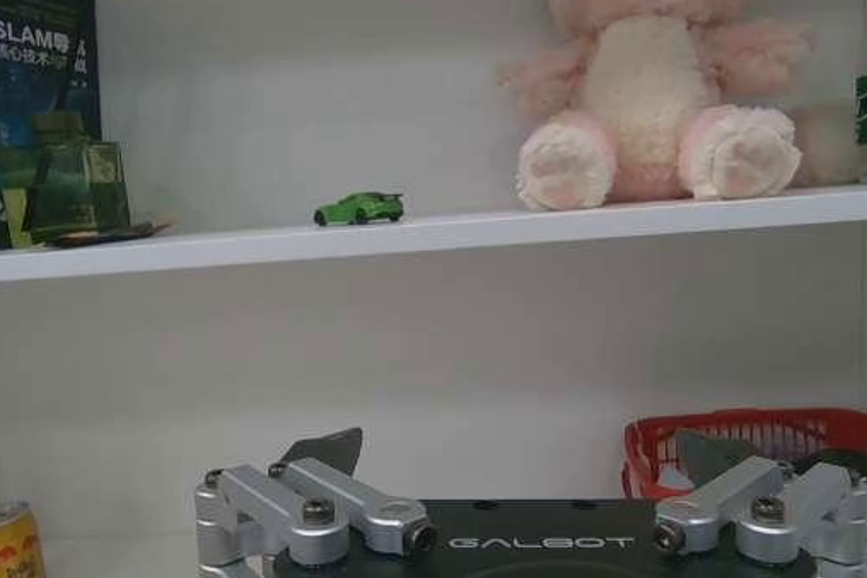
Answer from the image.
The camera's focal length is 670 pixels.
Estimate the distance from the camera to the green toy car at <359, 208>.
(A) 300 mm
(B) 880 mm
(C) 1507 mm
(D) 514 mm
D
